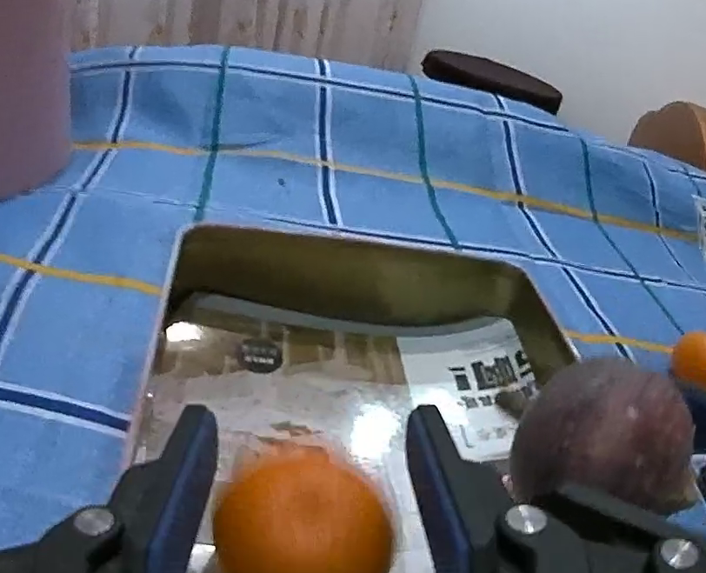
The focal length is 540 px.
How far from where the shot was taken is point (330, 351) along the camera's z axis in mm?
226

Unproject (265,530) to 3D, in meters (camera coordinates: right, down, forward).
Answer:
(-0.021, 0.060, 0.119)

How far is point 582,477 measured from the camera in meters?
0.103

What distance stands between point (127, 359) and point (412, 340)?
0.125 meters

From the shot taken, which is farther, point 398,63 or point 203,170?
point 398,63

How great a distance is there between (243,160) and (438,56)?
1.905m

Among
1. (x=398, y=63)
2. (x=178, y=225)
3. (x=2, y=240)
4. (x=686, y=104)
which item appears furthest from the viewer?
(x=398, y=63)

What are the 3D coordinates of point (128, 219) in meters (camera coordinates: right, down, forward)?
(-0.123, -0.037, 0.273)

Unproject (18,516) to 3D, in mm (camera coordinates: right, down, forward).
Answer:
(-101, 71, 128)

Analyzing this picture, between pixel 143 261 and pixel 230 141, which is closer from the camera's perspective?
pixel 143 261

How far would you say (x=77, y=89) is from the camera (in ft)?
1.180

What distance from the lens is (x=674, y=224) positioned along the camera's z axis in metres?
0.438

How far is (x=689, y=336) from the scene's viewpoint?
10.32 inches

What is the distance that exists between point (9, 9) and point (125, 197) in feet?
0.443

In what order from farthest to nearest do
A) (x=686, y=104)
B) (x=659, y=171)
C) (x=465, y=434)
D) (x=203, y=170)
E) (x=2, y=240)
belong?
1. (x=686, y=104)
2. (x=659, y=171)
3. (x=203, y=170)
4. (x=2, y=240)
5. (x=465, y=434)

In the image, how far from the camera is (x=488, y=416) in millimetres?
211

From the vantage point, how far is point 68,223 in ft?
0.845

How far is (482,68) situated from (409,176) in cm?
191.3

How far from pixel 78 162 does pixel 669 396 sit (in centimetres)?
35.2

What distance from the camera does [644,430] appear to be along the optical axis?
0.102m

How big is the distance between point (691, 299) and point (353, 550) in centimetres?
36.0

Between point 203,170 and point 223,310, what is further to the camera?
point 203,170

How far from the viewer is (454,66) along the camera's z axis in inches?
76.50
